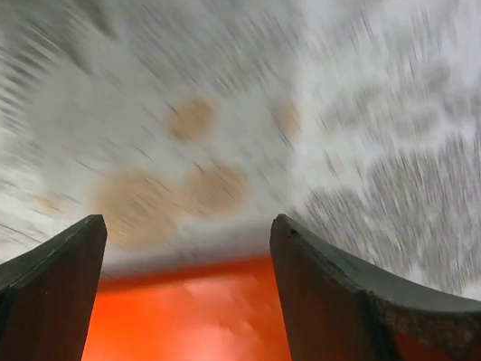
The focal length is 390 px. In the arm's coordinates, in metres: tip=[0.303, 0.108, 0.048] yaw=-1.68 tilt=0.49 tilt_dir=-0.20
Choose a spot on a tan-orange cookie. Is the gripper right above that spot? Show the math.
Tan-orange cookie: at (132, 198)
Spot straight below the gripper: (182, 176)
Gap right in the picture ≈ -0.026 m
Gap up in the picture ≈ -0.012 m
Picture right, in the arm's axes = (cos(yaw), sin(yaw)) = (cos(-1.68), sin(-1.68)) = (-0.109, -0.994)
Picture up, in the arm's axes = (-sin(yaw), cos(yaw)) = (0.994, -0.109)
Move = gap right × picture right + gap up × picture up = -0.026 × (-0.109, -0.994) + (-0.012) × (0.994, -0.109) = (-0.009, 0.027) m
New position = tip + move = (0.303, 0.108) + (-0.009, 0.027) = (0.294, 0.135) m
Length of the move = √((-0.009)² + 0.027²) = 0.028 m
Lined up (within 0.02 m)? 0.028 ≥ 0.02, so no
